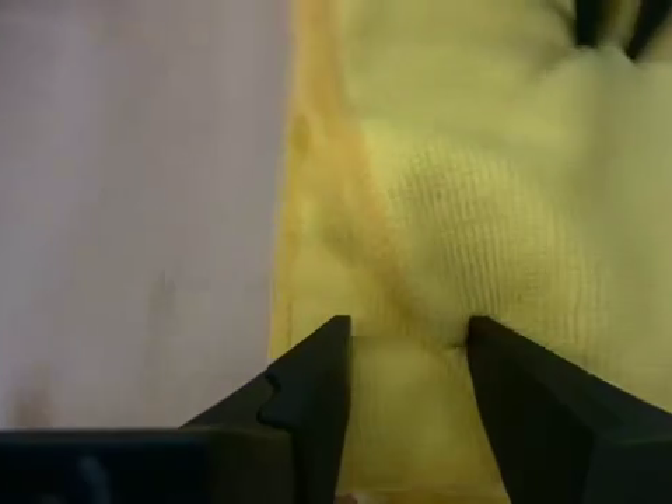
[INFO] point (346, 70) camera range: 13.9 cm.
